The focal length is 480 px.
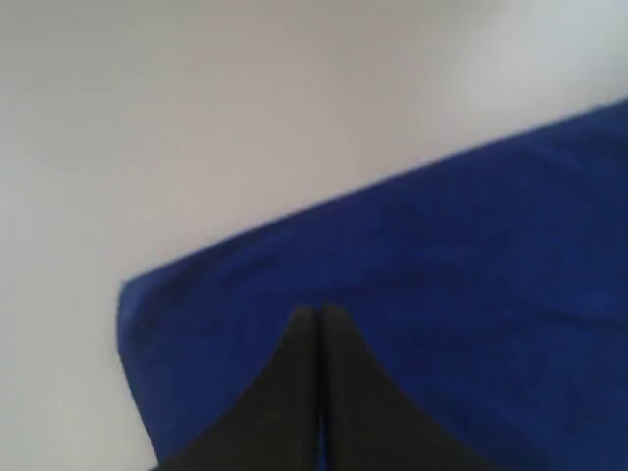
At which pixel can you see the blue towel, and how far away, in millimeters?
(442, 276), 286 millimeters

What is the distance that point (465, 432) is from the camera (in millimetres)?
258

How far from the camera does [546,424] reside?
0.263m

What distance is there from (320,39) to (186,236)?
6.73 inches

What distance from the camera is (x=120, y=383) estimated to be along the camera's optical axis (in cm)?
25.0

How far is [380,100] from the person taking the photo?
1.087 feet

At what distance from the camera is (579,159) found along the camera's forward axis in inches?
12.88

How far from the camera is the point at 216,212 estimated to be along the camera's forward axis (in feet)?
0.948

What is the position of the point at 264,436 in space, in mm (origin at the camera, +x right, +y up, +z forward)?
(-7, -30, 67)

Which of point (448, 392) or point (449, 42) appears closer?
point (448, 392)

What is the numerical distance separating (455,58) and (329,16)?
9.7cm

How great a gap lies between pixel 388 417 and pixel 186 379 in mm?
204

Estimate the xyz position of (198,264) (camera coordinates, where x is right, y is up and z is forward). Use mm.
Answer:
(-64, -29, 274)

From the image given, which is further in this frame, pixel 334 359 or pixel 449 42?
pixel 449 42

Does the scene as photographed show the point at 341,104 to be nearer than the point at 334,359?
No

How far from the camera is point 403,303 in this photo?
27.8 centimetres

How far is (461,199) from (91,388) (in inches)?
9.28

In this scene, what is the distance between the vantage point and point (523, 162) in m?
0.322
